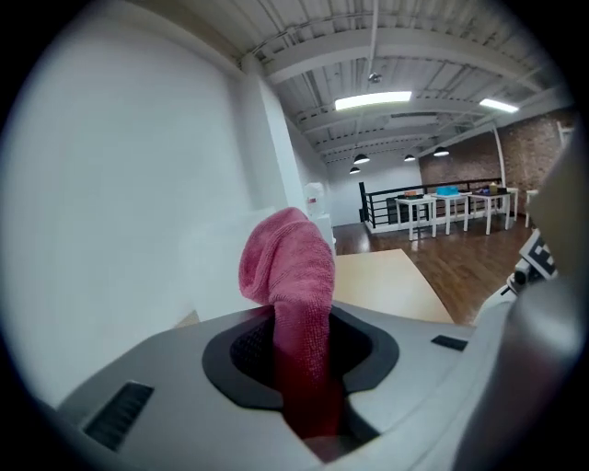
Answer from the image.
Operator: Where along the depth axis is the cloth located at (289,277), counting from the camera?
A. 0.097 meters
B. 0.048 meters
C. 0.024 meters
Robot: A. 0.097 meters
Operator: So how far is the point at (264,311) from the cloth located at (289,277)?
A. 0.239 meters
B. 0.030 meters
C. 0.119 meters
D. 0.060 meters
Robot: B. 0.030 meters
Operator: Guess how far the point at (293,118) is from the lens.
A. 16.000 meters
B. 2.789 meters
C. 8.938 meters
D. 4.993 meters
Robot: B. 2.789 meters
